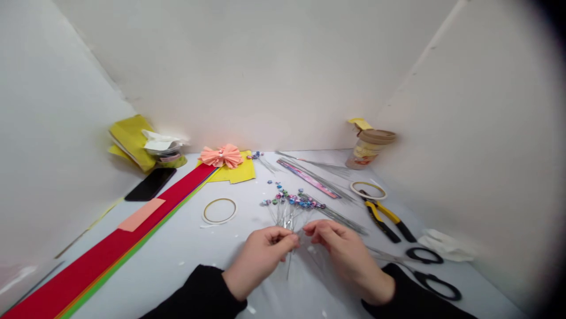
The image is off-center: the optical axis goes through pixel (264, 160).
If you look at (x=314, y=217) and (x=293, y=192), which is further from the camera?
(x=293, y=192)

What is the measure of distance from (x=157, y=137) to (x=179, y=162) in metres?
0.142

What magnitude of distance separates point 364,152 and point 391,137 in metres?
0.084

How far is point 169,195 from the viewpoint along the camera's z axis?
1.283 feet

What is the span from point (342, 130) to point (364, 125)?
0.157 metres

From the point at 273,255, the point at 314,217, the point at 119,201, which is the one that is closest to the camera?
the point at 273,255

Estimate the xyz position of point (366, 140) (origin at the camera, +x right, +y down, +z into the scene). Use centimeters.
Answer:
(30.5, -7.8, 41.7)

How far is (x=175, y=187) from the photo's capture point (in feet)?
1.364

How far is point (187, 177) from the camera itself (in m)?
0.451

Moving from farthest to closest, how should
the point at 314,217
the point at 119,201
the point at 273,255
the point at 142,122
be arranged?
the point at 142,122 → the point at 119,201 → the point at 314,217 → the point at 273,255

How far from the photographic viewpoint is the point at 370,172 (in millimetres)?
486

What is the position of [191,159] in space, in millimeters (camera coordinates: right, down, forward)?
(-299, -1, 561)

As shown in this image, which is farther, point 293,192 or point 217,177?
point 217,177

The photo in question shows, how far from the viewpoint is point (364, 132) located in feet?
1.365

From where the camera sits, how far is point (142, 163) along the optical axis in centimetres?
42.8

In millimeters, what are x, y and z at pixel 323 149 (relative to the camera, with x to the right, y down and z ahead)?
(264, -58, 624)

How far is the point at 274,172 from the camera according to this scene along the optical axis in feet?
1.581

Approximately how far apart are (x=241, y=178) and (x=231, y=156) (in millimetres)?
113

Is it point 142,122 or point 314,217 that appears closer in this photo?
point 314,217

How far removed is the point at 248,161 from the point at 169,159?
0.278 metres

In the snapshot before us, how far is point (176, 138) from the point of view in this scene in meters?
0.522

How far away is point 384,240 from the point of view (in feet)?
0.963

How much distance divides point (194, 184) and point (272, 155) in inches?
12.50
